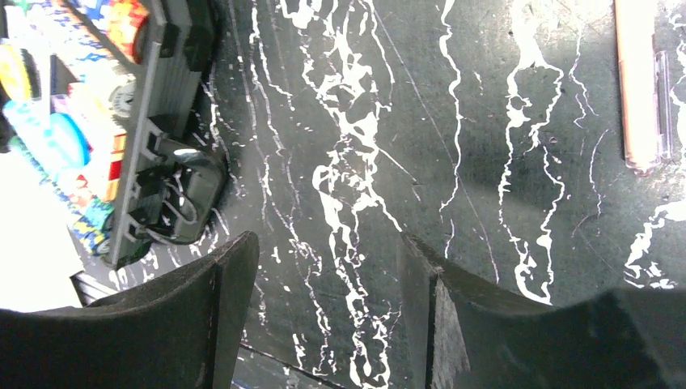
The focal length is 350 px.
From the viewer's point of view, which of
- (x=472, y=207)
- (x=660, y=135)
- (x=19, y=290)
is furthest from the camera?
(x=19, y=290)

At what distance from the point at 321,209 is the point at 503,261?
0.132 metres

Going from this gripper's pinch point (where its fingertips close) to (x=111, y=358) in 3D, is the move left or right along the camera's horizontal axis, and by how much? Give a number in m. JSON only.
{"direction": "left", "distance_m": 0.030}

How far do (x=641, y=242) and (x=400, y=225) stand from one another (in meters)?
0.127

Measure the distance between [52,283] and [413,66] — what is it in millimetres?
751

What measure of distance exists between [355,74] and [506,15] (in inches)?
3.47

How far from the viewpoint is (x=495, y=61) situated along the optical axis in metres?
0.175

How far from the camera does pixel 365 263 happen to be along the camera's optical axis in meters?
0.265

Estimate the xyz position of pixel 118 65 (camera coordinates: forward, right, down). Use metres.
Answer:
(0.259, -0.168, -0.099)

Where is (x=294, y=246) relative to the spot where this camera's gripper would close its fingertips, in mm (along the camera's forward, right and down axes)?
(152, -35, 24)

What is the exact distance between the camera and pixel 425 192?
0.220 m

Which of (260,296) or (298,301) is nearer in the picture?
(298,301)

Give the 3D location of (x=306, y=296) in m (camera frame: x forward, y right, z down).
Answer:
(0.315, -0.034, 0.088)

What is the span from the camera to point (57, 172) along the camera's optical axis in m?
0.358

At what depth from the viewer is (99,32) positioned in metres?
0.262

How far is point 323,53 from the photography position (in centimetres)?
22.5

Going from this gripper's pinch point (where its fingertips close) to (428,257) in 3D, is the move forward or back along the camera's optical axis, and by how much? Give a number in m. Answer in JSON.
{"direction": "back", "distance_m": 0.040}

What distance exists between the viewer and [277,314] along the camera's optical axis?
348 millimetres

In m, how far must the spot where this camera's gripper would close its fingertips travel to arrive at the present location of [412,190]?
0.094

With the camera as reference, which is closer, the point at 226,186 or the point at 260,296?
the point at 226,186

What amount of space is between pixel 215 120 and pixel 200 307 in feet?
0.801

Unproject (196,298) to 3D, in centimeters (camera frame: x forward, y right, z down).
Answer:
(8.8, -3.7, 2.5)

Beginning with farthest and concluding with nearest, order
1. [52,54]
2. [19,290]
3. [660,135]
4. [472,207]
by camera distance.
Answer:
[19,290] → [52,54] → [472,207] → [660,135]

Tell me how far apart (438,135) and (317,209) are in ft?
0.366

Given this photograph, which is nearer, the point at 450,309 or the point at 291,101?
the point at 450,309

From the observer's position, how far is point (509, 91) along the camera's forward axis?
17.7cm

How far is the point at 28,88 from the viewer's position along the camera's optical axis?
32.5cm
